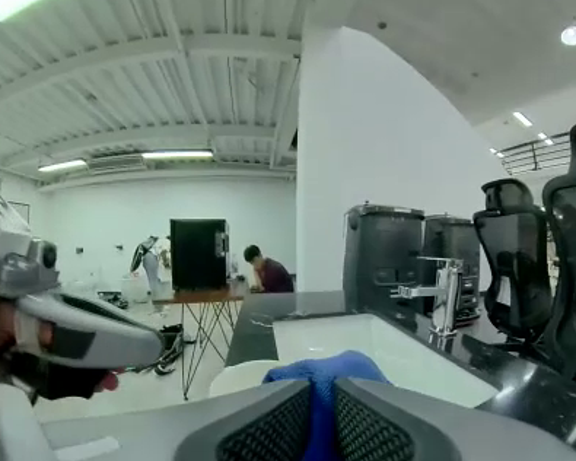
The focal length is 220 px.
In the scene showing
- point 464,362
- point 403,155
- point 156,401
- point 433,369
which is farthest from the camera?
point 403,155

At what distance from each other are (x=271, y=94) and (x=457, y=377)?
3.13 metres

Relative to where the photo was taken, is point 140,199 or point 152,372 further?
point 140,199

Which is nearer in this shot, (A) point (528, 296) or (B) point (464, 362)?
(B) point (464, 362)

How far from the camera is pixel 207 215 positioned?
14.110ft

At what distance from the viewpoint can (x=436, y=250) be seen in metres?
1.67

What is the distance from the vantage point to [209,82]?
2.40 metres

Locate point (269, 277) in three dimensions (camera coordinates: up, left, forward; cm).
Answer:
(-53.2, 22.3, 247.5)

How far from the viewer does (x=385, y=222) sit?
1.42 metres

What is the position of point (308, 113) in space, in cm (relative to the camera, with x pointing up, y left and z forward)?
(70.1, -10.3, 127.1)

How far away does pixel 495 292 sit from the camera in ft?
2.88

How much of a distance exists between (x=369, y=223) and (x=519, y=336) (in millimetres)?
1142

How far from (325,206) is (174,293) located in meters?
1.10

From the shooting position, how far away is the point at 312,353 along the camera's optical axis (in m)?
0.51

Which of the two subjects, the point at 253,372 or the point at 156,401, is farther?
the point at 156,401

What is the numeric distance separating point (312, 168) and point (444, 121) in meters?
2.46

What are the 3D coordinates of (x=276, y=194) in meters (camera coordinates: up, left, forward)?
(0.726, 0.241, 4.554)

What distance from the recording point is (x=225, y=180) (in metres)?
4.44

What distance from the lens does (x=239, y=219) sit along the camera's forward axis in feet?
14.36

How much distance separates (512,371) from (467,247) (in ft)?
6.14

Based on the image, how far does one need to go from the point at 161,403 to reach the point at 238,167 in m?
4.09

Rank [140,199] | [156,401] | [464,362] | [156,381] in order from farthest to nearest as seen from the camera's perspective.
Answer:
[140,199] > [156,381] > [156,401] > [464,362]

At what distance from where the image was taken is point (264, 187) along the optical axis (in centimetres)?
453.7
